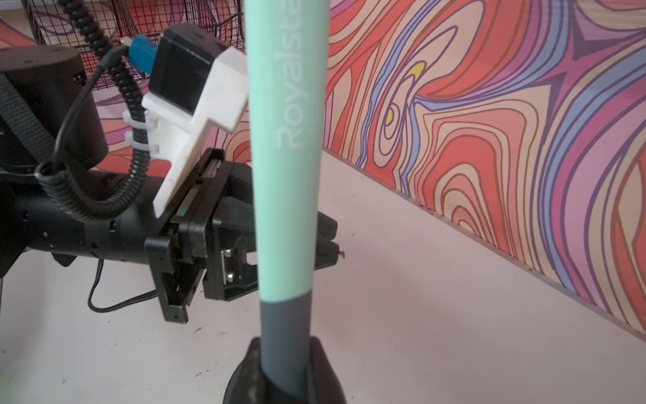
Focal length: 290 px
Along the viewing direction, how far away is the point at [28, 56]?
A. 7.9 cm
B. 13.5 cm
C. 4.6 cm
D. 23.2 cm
B. 13.5 cm
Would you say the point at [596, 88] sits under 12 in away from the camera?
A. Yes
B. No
B. No
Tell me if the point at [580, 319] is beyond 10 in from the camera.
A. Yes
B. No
A. Yes
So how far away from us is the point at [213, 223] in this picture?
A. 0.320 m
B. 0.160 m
B. 0.160 m
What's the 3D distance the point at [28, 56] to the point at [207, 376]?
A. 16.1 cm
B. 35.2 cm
B. 35.2 cm
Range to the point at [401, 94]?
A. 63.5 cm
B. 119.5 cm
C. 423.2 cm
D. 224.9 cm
A. 63.5 cm
